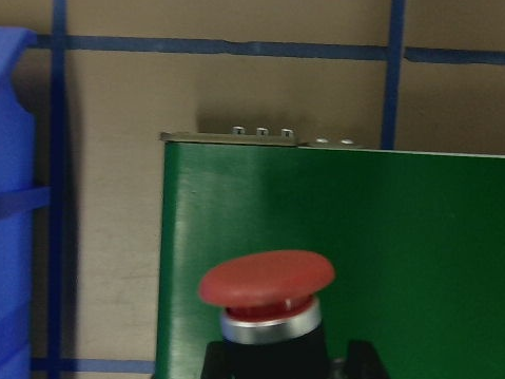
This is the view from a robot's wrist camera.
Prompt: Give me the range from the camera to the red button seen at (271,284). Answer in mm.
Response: approximately 129 millimetres

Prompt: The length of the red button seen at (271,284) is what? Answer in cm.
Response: approximately 4.1 centimetres

